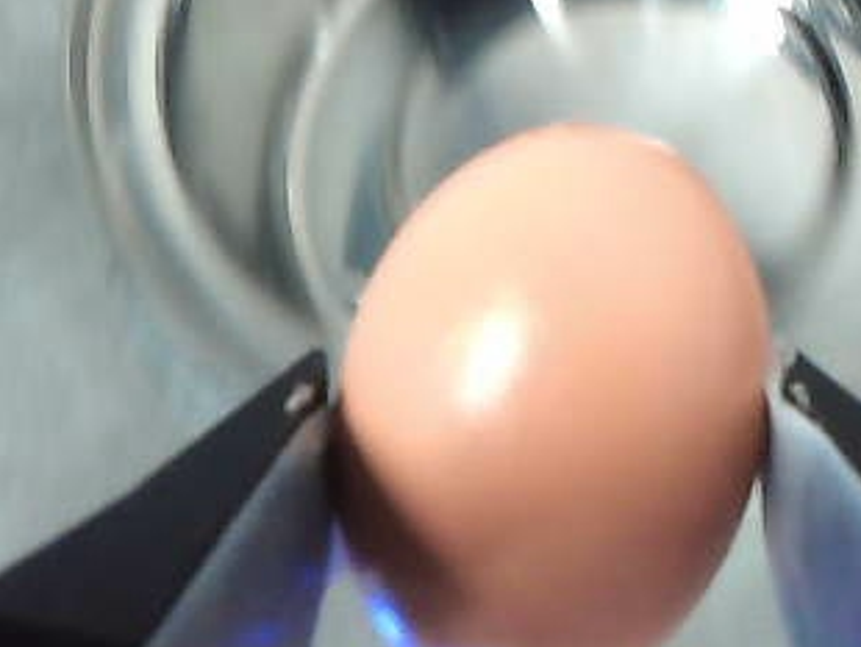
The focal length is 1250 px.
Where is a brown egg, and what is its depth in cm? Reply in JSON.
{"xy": [556, 429], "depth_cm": 10.5}
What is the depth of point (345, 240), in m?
0.361
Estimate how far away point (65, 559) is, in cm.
8.7
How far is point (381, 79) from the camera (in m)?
0.389
